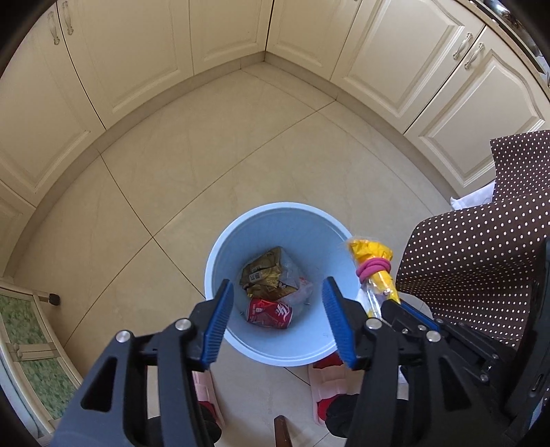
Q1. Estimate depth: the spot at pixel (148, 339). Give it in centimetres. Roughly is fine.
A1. 7 cm

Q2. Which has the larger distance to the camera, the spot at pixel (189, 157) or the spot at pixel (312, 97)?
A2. the spot at pixel (312, 97)

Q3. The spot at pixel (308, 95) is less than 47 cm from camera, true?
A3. no

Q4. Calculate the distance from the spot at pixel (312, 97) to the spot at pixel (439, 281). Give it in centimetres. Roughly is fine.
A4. 87 cm

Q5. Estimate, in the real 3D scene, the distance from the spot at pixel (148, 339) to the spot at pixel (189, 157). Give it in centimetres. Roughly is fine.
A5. 65 cm

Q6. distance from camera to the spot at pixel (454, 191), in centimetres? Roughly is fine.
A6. 68 cm

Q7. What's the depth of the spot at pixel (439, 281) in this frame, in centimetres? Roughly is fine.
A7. 25 cm

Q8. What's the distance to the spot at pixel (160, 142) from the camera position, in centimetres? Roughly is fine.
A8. 62 cm

